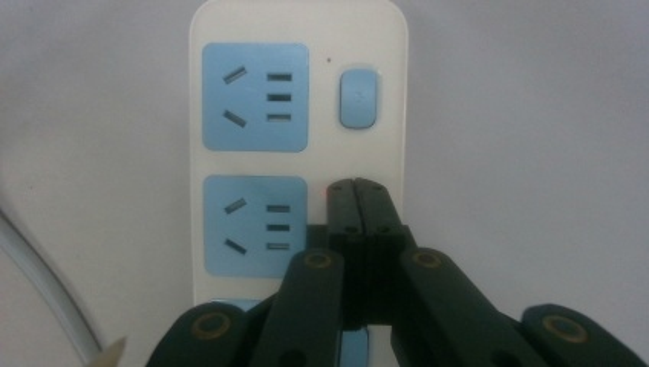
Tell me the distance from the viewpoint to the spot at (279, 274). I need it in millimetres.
The camera is 111 mm from the spot at (279, 274).
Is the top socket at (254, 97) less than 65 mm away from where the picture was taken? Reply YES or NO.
NO
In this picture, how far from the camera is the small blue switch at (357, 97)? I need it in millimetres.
I'd say 104 mm.
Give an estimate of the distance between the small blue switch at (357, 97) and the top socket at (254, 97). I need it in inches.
Around 1.3 in, point to point.
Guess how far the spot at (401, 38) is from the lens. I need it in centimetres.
The spot at (401, 38) sits about 10.3 cm away.
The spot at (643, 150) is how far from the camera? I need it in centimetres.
Estimated at 13.1 cm.
